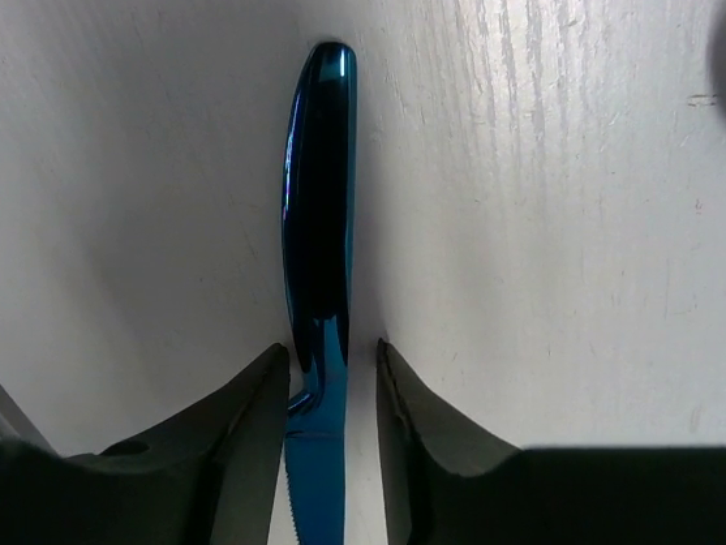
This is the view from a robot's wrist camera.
Input: At what distance from the camera does the spot at pixel [46, 430] appear?
Output: Approx. 6.5in.
Input: At what distance from the camera does the spot at pixel [72, 74] appear?
Output: Approx. 4.3in.
Input: At what distance from the camera does the spot at pixel [184, 82] appear?
Output: Approx. 4.3in.
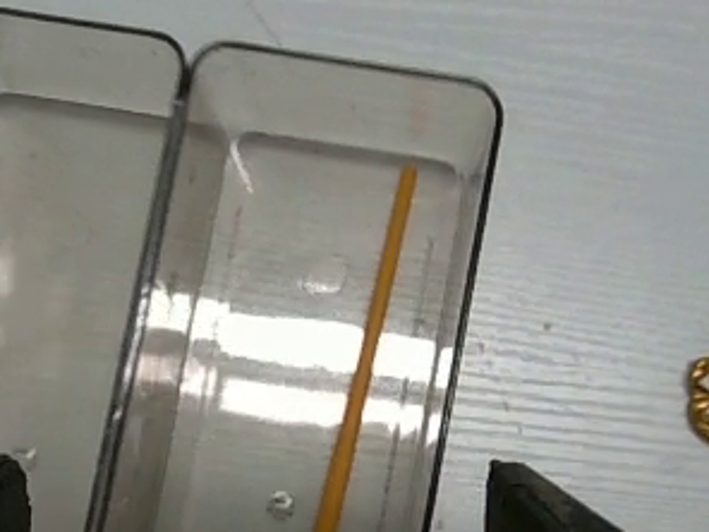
Input: At what distance from the camera does the spot at pixel [10, 250] appear?
Output: Approx. 11.3in.
Input: At what distance from the camera does the spot at pixel [200, 317] appear?
Output: Approx. 11.2in.
Input: At what distance from the camera does the spot at pixel [312, 178] appear?
Output: Approx. 11.5in.
